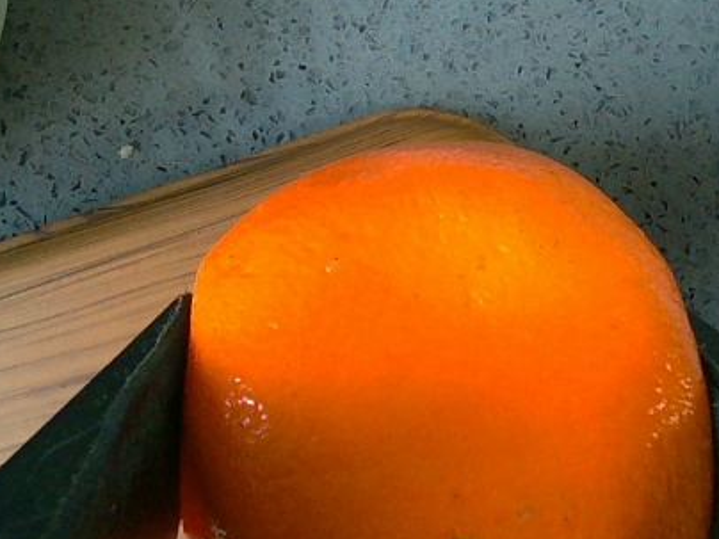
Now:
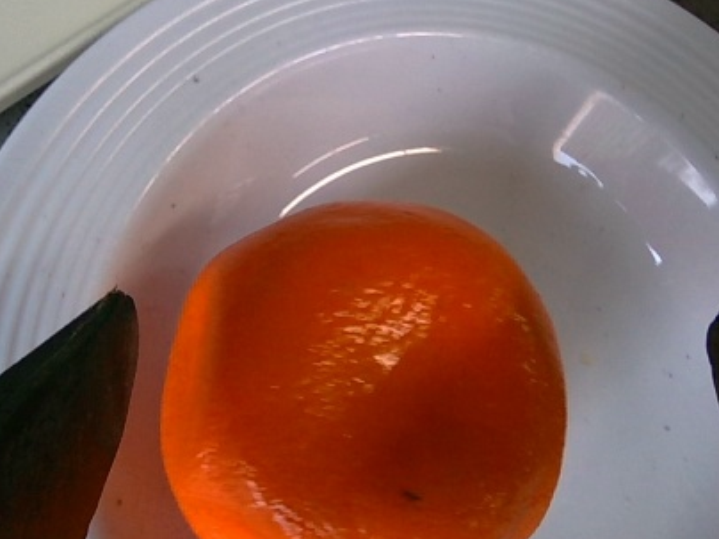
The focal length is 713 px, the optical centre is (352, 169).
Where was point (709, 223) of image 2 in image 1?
out of view
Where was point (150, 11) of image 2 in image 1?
out of view
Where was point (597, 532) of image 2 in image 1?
out of view
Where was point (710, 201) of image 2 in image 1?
out of view
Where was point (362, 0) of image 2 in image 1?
out of view
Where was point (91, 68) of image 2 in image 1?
out of view
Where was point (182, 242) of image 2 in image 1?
out of view
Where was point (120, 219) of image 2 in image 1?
out of view
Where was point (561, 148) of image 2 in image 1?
out of view
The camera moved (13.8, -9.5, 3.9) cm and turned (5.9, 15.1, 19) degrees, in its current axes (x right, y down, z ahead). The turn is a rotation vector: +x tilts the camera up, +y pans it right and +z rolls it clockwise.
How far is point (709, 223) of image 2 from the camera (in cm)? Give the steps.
Match in image 1: out of view, so can't triangulate
Estimated depth ≈ 17.4 cm
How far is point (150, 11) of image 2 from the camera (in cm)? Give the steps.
Match in image 1: out of view, so can't triangulate
Estimated depth ≈ 15.5 cm
